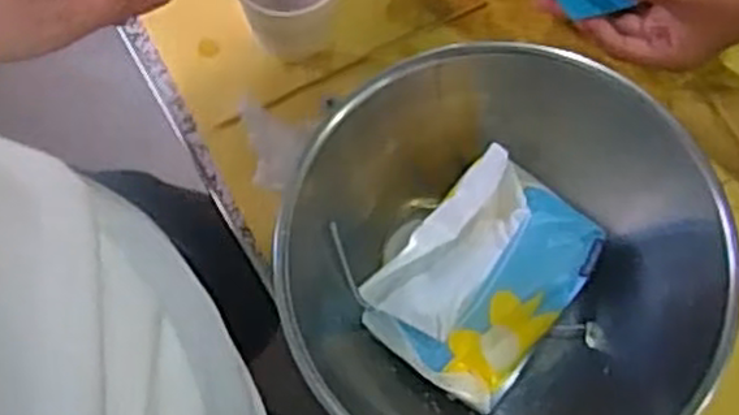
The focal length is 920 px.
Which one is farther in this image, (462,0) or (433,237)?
(462,0)

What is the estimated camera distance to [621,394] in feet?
1.703

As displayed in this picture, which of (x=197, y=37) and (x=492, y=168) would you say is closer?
(x=492, y=168)

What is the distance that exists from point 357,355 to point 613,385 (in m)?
0.148

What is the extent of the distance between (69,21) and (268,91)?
0.188 metres

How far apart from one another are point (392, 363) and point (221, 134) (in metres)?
0.183

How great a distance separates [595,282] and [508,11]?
187 mm

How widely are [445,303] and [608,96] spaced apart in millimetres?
143

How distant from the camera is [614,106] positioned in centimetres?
49.9

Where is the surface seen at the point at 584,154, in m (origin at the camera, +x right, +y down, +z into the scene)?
(0.126, -0.031, 0.534)

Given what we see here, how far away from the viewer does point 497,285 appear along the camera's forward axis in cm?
48.5

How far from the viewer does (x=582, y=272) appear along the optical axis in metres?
0.506

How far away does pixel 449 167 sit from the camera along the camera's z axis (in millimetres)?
558

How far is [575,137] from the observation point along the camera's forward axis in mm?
526

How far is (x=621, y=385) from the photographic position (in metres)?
0.522

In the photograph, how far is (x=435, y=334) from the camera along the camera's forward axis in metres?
0.485

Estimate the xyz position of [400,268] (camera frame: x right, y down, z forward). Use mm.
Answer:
(17, 34, 504)

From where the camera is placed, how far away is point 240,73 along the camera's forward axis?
59.0cm

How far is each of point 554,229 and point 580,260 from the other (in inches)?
0.95

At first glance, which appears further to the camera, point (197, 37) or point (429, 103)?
point (197, 37)

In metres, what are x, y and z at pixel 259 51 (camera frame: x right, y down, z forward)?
(-0.071, -0.101, 0.595)
